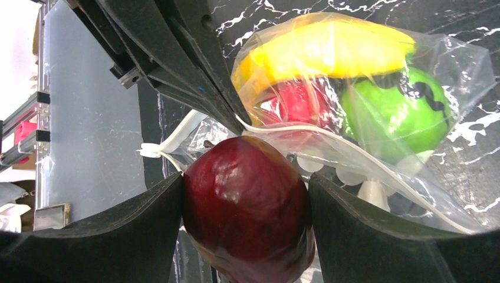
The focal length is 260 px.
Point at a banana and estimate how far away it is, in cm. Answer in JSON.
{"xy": [346, 47], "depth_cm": 17.8}
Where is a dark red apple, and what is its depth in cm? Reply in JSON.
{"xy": [247, 201], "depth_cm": 11.4}
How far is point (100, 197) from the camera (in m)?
0.50
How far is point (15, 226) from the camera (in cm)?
77.2
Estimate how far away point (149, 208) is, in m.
0.09
